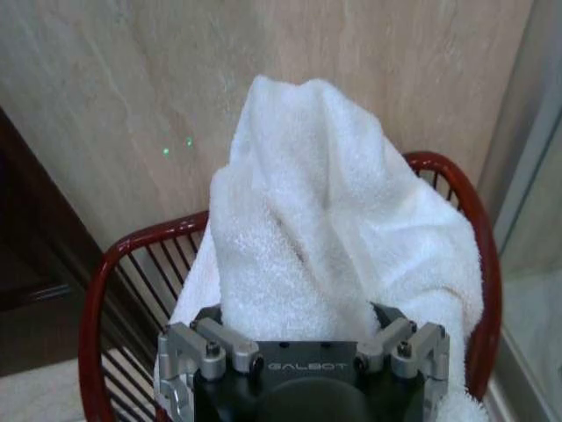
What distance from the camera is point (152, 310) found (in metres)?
0.419

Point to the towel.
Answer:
(333, 229)
